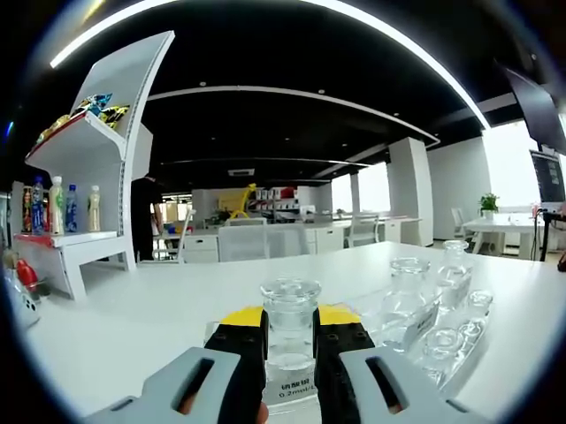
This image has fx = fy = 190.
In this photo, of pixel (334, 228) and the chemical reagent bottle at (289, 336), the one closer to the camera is the chemical reagent bottle at (289, 336).
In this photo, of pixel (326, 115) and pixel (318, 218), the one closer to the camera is pixel (326, 115).
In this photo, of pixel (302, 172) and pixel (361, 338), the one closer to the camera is pixel (361, 338).
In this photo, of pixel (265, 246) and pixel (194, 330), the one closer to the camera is pixel (194, 330).
